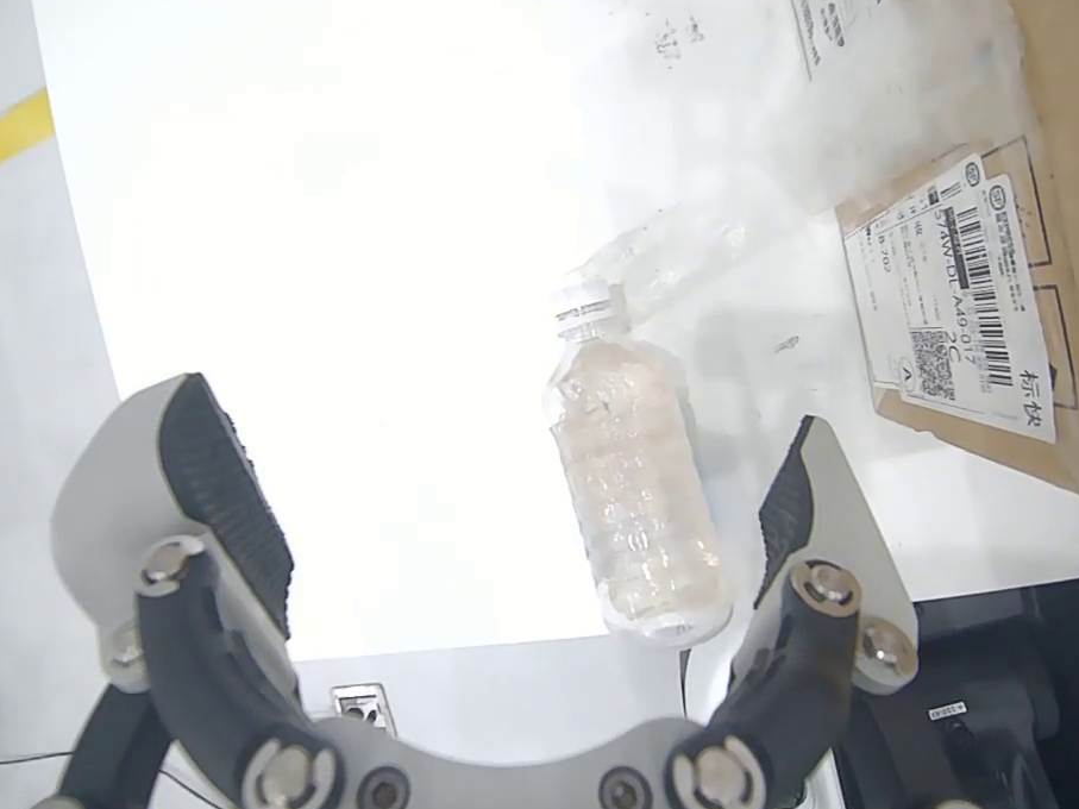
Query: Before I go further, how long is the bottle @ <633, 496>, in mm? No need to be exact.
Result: Best guess, 188 millimeters.
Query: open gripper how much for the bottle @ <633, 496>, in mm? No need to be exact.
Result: Maybe 64 millimeters.
